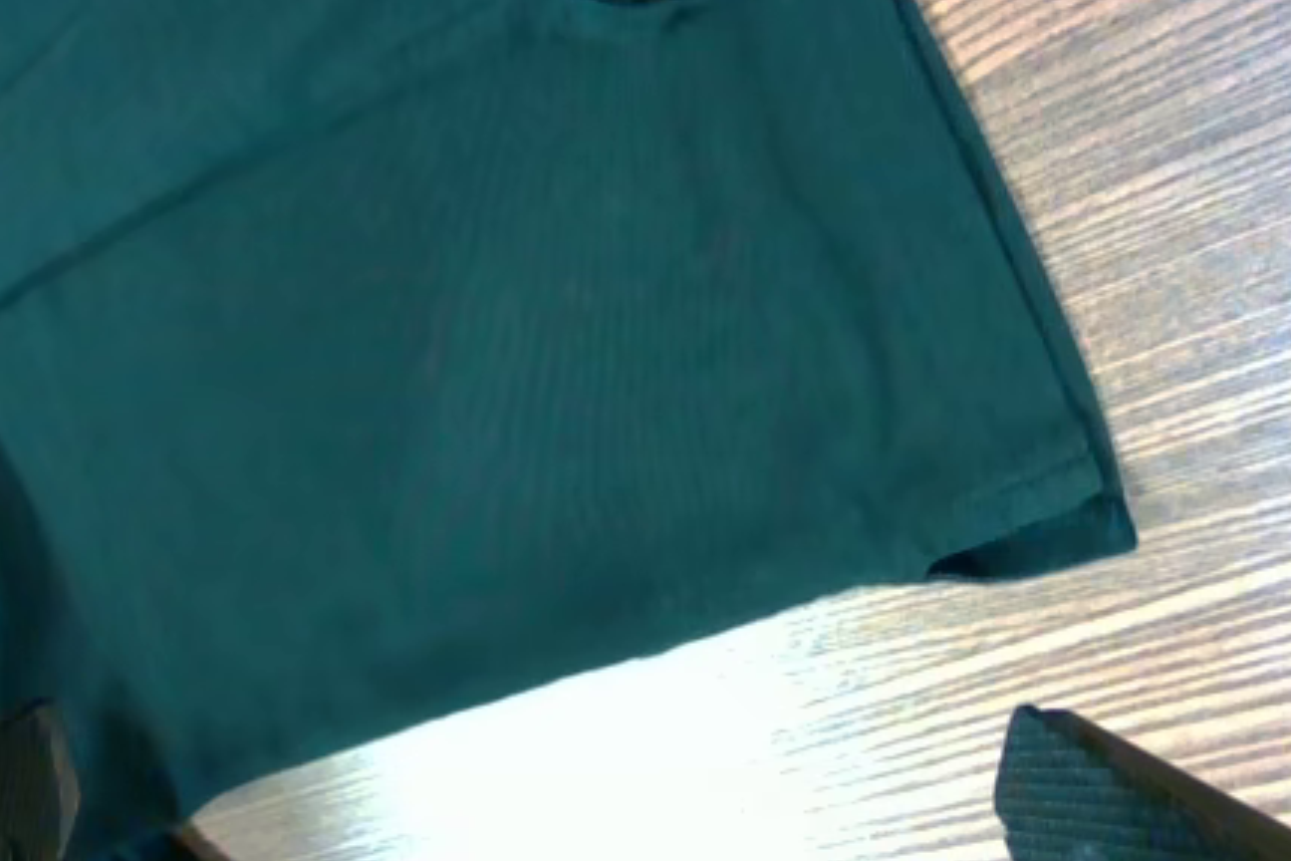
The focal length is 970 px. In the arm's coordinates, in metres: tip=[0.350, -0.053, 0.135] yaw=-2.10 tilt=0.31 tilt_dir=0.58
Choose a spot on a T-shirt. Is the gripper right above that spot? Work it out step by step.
T-shirt: at (330, 297)
Spot straight below the gripper: (732, 371)
Error right in the picture ≈ -0.107 m
Error up in the picture ≈ 0.012 m
Picture right, in the arm's axes = (cos(yaw), sin(yaw)) = (cos(-2.10), sin(-2.10)) = (-0.505, -0.863)
Picture up, in the arm's axes = (-sin(yaw), cos(yaw)) = (0.863, -0.505)
Move = error right × picture right + error up × picture up = -0.107 × (-0.505, -0.863) + 0.012 × (0.863, -0.505) = (0.064, 0.086) m
Target = tip + move = (0.350, -0.053) + (0.064, 0.086) = (0.414, 0.033) m
Distance to move = √(0.064² + 0.086²) = 0.107 m
Lined up (within 0.02 m)? 0.107 ≥ 0.02, so no
